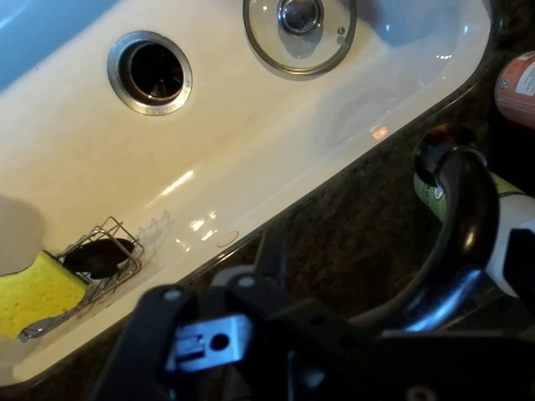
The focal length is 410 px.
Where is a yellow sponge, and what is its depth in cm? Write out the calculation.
Pixel: (26, 297)
Edge pixels: (14, 273), (40, 319)
Apparent span = √((40 − 14)² + (319 − 273)²) = 53 px
Actual span ≈ 6.6 cm
Depth = focal length × actual span ÷ apparent span = 410 × 6.6 ÷ 53 = 51.1 cm
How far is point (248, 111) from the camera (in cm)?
60.7
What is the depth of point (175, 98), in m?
0.597
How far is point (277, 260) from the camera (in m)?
0.131
